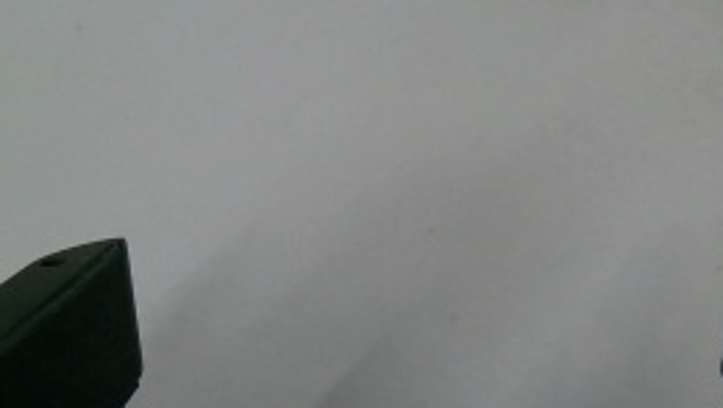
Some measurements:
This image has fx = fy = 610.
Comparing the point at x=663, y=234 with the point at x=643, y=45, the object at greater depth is the point at x=643, y=45.
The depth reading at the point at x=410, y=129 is 6 inches.
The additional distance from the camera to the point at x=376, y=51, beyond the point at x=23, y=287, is 4 inches.
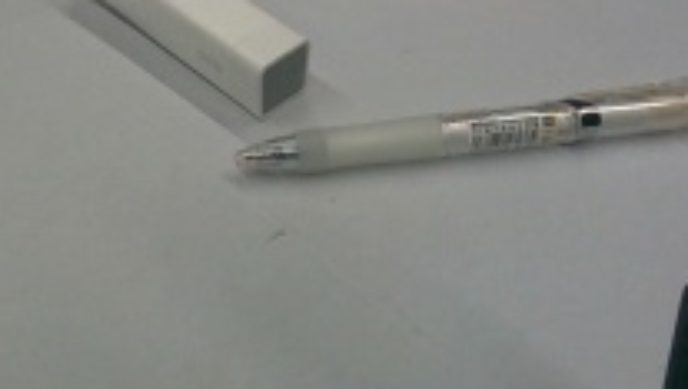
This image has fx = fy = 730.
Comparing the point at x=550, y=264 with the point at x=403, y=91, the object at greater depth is the point at x=403, y=91.
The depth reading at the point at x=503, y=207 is 8 inches.
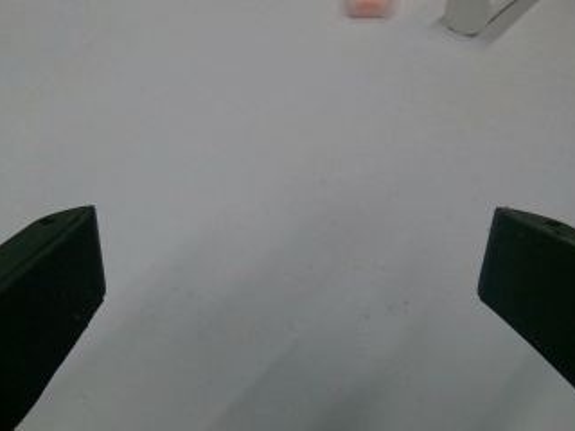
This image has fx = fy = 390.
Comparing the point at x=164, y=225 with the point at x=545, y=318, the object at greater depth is the point at x=164, y=225.
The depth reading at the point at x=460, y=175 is 7 inches.
